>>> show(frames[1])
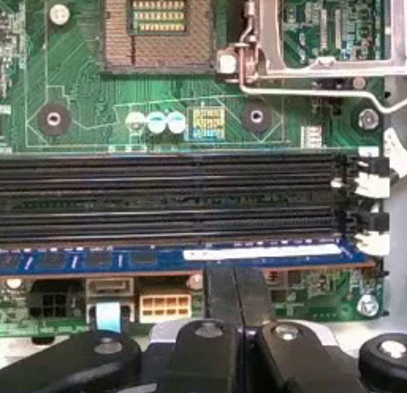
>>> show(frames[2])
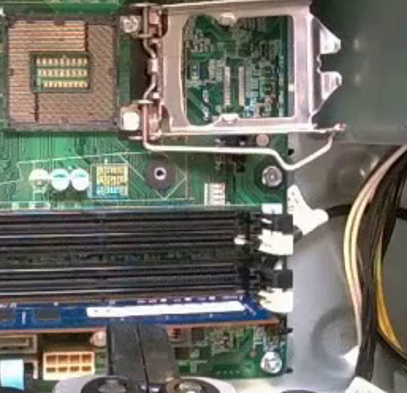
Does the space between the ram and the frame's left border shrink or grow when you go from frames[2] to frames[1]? grow
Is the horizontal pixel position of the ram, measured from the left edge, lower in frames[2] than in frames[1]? yes
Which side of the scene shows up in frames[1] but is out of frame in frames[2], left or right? left
